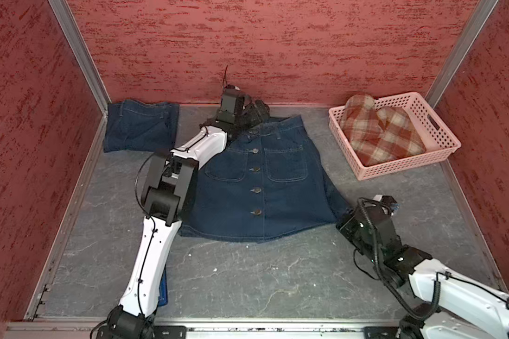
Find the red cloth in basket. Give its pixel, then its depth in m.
(375, 134), 1.071 m
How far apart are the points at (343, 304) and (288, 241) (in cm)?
20.1
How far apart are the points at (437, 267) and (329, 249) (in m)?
0.342
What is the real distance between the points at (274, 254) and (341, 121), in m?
0.509
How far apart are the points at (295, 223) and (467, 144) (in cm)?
61.3
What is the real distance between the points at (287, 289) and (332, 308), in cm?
11.3
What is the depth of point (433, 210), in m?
0.984
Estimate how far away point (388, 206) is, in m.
0.774
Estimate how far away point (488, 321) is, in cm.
49.6
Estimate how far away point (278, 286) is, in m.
0.840
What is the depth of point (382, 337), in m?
0.756
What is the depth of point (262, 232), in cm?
91.4
